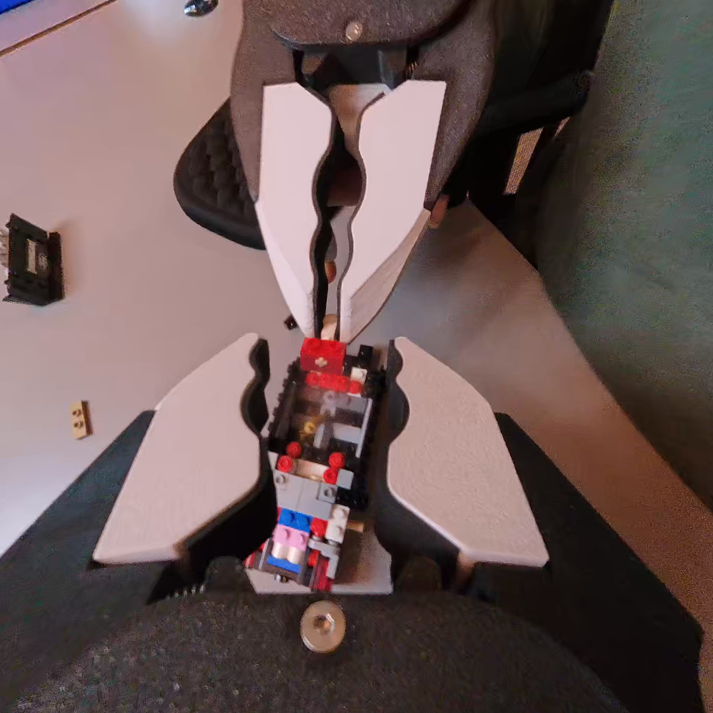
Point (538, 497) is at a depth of 73 mm.
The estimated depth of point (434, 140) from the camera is 130 mm.
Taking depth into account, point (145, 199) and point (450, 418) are 302 mm apart.
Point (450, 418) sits 92 mm from the camera.
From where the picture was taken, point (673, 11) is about 161 mm away.
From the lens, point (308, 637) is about 48 mm away.
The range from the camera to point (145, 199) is 285 mm.
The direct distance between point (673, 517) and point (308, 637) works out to 215 mm.
